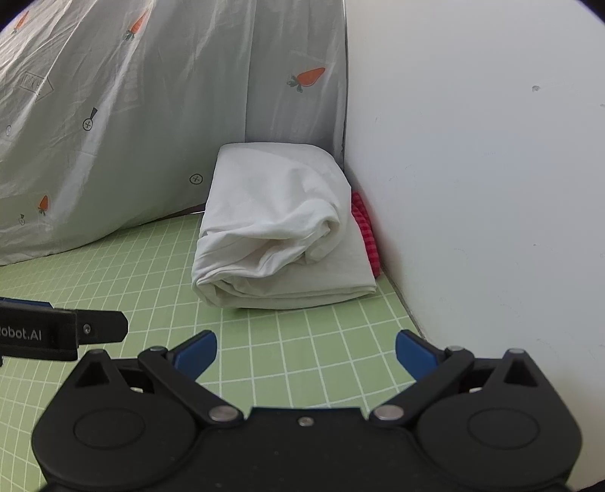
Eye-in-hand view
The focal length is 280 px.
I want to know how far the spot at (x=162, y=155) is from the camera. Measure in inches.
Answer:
19.0
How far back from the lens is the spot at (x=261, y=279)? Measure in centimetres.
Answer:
34.9
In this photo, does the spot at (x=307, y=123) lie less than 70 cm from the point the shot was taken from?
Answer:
yep
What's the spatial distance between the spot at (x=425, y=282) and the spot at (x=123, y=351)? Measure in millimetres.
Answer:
398
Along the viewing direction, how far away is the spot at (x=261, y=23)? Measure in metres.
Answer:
0.351
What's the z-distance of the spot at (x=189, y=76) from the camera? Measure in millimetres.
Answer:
390
